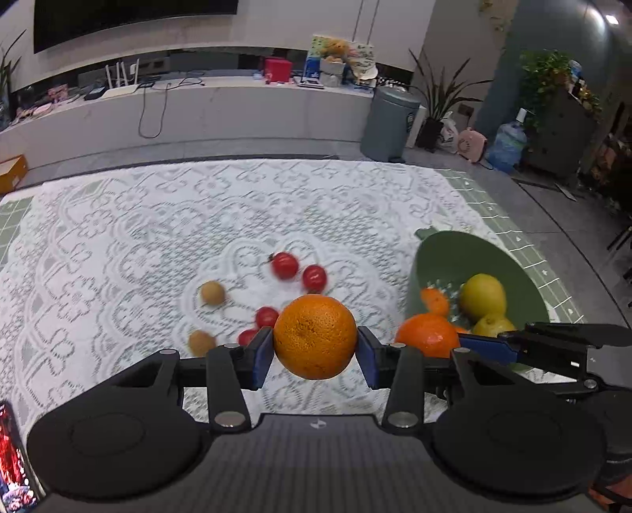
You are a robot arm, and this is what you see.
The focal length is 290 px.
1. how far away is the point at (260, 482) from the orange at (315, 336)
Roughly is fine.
My estimate is 9 centimeters.
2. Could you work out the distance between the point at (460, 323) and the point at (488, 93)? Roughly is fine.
I get 242 centimeters.
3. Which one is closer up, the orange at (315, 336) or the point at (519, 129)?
Looks like the orange at (315, 336).
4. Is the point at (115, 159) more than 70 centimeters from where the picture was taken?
yes
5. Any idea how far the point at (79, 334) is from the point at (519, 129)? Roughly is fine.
It comes to 274 centimeters.
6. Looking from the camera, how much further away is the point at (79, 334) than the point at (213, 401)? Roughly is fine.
I'd say 17 centimeters.
